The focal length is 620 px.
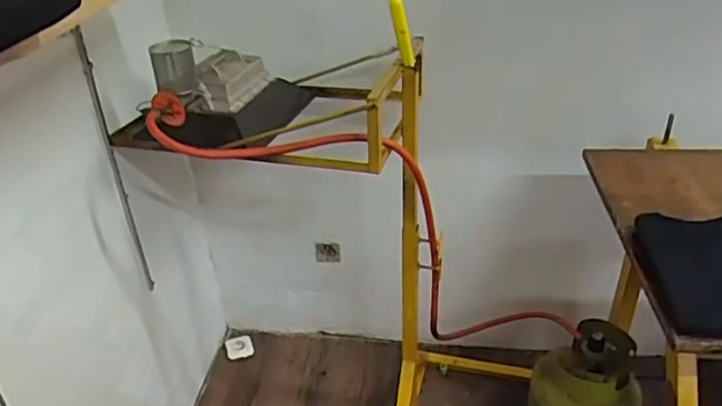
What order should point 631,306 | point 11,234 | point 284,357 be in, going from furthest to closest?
1. point 284,357
2. point 631,306
3. point 11,234

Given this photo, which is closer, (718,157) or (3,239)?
(3,239)

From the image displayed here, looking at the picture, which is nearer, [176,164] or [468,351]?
[176,164]

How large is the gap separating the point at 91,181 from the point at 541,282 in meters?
1.300

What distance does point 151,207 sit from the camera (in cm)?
152.8

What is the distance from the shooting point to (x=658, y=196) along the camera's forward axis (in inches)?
48.59

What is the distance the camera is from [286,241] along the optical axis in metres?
1.889

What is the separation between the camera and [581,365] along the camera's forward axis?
1.515m

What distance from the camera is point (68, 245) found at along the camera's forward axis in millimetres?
1273

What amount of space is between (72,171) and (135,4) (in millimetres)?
379

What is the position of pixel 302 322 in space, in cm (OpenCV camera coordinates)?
(-20.1, 41.3, 213.9)

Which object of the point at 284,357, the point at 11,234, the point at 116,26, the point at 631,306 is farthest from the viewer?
the point at 284,357

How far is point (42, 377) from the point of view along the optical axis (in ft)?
4.087

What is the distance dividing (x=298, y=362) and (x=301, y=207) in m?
0.604

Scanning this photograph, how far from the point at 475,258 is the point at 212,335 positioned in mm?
849

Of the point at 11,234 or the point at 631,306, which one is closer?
the point at 11,234

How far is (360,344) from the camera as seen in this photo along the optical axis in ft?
6.719

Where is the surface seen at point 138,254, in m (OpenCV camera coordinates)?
(-0.533, 0.122, 1.479)

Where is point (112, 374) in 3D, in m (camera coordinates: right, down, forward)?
(-0.566, 0.391, 1.407)

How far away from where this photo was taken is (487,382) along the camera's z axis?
5.928 feet

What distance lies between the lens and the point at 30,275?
121.7cm

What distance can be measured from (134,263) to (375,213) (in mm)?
642

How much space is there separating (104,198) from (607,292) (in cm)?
144.7
